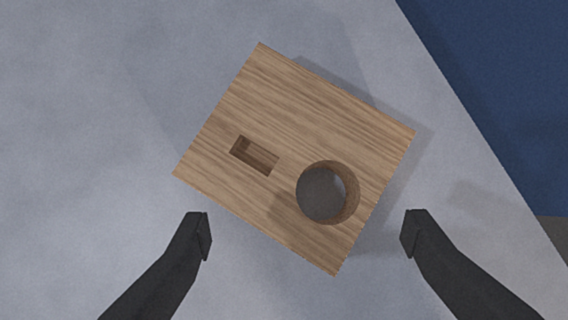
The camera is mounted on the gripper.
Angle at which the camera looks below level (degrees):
82
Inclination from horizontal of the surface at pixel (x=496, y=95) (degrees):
90
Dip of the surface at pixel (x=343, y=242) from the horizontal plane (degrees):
0
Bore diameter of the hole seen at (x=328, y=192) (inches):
2
